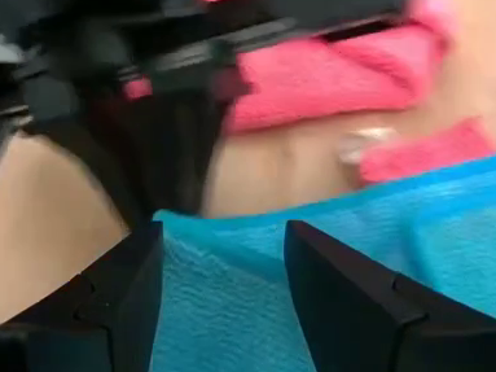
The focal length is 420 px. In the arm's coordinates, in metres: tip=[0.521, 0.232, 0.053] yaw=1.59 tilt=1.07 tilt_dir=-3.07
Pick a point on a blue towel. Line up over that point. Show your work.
Blue towel: at (229, 345)
Where the gripper would land: (236, 312)
Gap right in the image ≈ -0.002 m
Gap up in the image ≈ -0.011 m
Image right, in the arm's axes = (cos(yaw), sin(yaw)) = (cos(1.59), sin(1.59)) = (-0.019, 1.000)
Image up, in the arm's axes = (-sin(yaw), cos(yaw)) = (-1.000, -0.019)
Move = gap right × image right + gap up × image up = -0.002 × (-0.019, 1.000) + (-0.011) × (-1.000, -0.019) = (0.011, -0.002) m
Target = tip + move = (0.521, 0.232) + (0.011, -0.002) = (0.532, 0.230) m
Length of the move = √(0.011² + (-0.002)²) = 0.011 m
Lined up before the move (within 0.02 m)? 0.011 < 0.02, so yes
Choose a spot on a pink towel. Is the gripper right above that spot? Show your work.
Pink towel: at (394, 161)
Where the gripper would land: (236, 312)
Gap right in the image ≈ 0.074 m
Gap up in the image ≈ 0.065 m
Image right, in the arm's axes = (cos(yaw), sin(yaw)) = (cos(1.59), sin(1.59)) = (-0.019, 1.000)
Image up, in the arm's axes = (-sin(yaw), cos(yaw)) = (-1.000, -0.019)
Move = gap right × image right + gap up × image up = 0.074 × (-0.019, 1.000) + 0.065 × (-1.000, -0.019) = (-0.066, 0.073) m
Target = tip + move = (0.521, 0.232) + (-0.066, 0.073) = (0.455, 0.305) m
Length of the move = √((-0.066)² + 0.073²) = 0.098 m
Lined up (within 0.02 m)? 0.098 ≥ 0.02, so no
